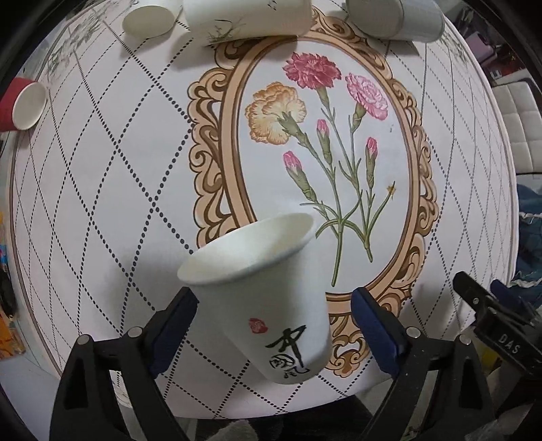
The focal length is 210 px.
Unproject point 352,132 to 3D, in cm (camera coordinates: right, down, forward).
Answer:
(6.3, -7.6, 14.2)

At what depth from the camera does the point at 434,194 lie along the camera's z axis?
0.511ft

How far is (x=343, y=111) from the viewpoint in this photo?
140mm

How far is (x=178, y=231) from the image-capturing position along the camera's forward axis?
135 mm

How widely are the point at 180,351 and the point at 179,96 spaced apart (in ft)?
0.69

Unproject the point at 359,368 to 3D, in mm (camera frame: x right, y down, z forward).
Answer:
(89, 142, 163)

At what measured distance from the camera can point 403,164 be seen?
0.15m

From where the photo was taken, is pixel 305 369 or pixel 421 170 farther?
pixel 421 170

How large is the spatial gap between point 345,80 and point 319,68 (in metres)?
0.03

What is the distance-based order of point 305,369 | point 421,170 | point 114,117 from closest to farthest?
1. point 305,369
2. point 114,117
3. point 421,170

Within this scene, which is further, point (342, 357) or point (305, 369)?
point (342, 357)

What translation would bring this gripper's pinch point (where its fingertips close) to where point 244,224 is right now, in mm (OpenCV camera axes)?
(-19, -38, 9)

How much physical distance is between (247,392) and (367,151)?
240mm

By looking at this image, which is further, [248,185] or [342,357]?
[342,357]

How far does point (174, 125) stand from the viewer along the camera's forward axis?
12.8cm

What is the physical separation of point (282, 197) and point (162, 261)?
0.323 feet

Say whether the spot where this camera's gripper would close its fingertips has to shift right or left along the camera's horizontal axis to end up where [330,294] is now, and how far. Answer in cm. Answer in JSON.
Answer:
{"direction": "right", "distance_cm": 4.5}

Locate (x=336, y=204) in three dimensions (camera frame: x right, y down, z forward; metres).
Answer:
(0.046, -0.018, 0.146)

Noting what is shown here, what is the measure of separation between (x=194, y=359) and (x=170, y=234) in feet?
0.36

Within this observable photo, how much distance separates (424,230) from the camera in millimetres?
157

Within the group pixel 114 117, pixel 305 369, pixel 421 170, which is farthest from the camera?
pixel 421 170

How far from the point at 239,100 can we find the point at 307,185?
0.267 feet

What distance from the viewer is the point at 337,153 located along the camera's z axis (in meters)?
0.14

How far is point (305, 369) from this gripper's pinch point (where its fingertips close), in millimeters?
58

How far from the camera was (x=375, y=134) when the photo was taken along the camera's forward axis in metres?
0.14

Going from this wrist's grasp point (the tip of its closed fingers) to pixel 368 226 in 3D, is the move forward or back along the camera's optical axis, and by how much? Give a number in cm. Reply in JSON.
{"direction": "forward", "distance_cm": 1.9}

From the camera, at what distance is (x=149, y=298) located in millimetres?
136
